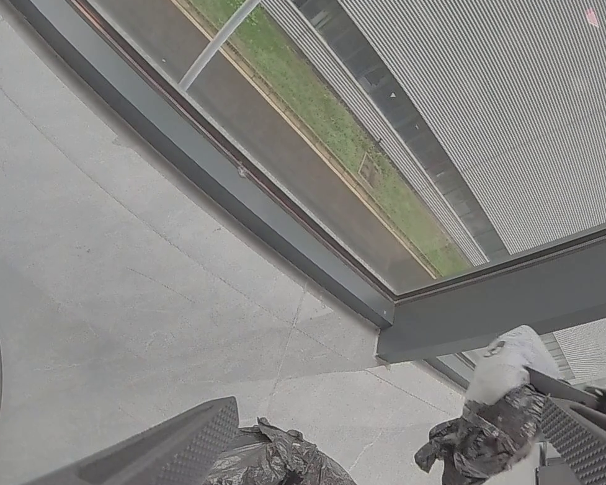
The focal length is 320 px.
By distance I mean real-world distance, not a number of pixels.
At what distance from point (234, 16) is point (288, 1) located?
0.302 feet

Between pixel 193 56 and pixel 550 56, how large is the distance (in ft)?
1.94

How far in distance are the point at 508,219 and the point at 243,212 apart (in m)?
0.53

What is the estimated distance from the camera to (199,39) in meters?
0.52

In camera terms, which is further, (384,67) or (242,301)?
(242,301)

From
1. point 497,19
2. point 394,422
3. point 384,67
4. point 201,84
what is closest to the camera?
point 497,19

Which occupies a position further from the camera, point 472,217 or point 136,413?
point 472,217

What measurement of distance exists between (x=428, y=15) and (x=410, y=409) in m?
0.90

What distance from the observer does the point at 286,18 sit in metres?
0.44

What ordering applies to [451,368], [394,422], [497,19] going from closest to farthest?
1. [497,19]
2. [394,422]
3. [451,368]

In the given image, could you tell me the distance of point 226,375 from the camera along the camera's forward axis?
524 millimetres

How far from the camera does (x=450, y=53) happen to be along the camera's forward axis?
39.4cm

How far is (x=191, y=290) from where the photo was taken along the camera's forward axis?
0.54 meters

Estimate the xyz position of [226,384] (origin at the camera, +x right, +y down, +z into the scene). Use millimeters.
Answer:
(-134, 232, 518)

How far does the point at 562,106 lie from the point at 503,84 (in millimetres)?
108

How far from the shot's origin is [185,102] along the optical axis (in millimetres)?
579

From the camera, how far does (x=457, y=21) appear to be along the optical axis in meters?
0.36

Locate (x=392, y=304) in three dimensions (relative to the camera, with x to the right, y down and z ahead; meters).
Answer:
(0.235, 0.166, 0.826)

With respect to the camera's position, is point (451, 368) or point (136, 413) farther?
point (451, 368)

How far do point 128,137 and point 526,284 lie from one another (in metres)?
0.82

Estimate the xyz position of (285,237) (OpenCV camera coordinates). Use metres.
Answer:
(-0.035, -0.009, 0.657)

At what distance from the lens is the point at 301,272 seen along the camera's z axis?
718mm

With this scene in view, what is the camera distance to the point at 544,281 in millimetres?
538
